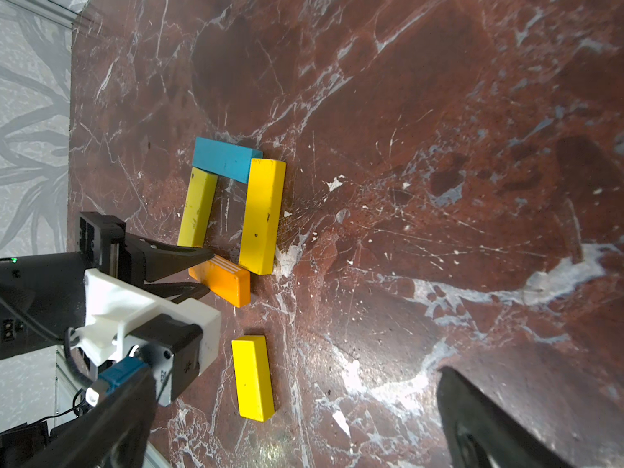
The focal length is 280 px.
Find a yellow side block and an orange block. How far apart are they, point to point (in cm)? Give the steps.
Yellow side block: pixel (251, 366), depth ≈ 24.3 cm
Orange block: pixel (218, 273), depth ≈ 26.3 cm
Difference across the image ≈ 7.8 cm
Depth difference = 26.3 - 24.3 = 2.0 cm
Distance = sqrt(difference across the image^2 + depth difference^2) = sqrt(7.8^2 + 2.0^2) = 8.1 cm
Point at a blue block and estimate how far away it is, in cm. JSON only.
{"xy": [221, 158], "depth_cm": 27.4}
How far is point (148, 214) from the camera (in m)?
0.397
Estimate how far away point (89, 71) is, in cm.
56.5
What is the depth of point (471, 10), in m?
0.159
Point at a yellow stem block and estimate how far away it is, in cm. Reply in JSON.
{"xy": [204, 181], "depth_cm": 29.1}
